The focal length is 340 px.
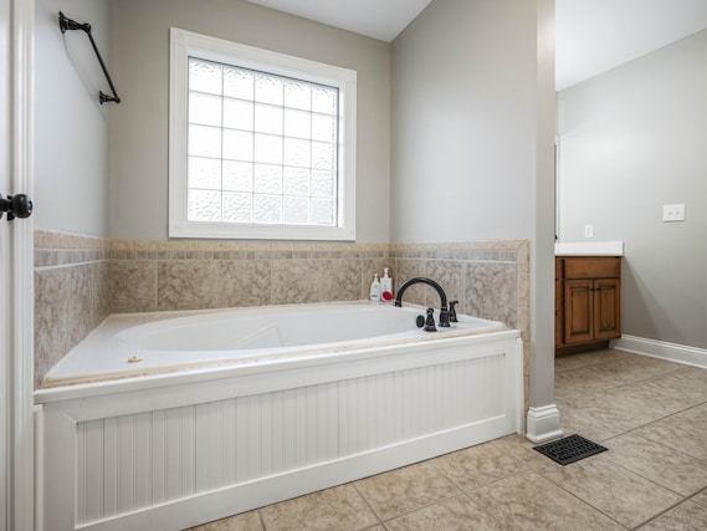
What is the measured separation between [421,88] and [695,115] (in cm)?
212

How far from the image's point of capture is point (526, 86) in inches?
65.1

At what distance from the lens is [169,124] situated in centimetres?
193

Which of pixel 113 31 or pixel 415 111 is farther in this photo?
pixel 415 111

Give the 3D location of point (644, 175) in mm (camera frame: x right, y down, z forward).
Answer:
(2410, -744, 2972)

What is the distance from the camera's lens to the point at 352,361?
1267mm

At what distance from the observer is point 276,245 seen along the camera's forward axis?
7.34ft

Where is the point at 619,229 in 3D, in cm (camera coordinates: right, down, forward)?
(236, -32, 317)

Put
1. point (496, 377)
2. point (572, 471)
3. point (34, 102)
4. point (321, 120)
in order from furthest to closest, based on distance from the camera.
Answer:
point (321, 120), point (496, 377), point (572, 471), point (34, 102)

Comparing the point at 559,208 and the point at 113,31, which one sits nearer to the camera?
the point at 113,31

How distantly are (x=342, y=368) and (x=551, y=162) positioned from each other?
1355 millimetres

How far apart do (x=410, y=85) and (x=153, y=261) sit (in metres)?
2.06

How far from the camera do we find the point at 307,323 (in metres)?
2.08

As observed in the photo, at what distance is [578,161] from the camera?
3.44m

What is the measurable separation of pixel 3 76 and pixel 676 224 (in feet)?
12.8

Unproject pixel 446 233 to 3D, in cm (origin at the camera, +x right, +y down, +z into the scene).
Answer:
(57, -20, 214)

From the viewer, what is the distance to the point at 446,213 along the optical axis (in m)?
2.14

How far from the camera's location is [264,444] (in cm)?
113

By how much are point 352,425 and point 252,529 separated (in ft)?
1.46

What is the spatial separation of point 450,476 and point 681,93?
335 centimetres

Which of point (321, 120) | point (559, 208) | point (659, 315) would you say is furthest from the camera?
point (559, 208)

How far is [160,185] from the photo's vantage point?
193 cm

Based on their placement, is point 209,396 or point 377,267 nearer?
point 209,396
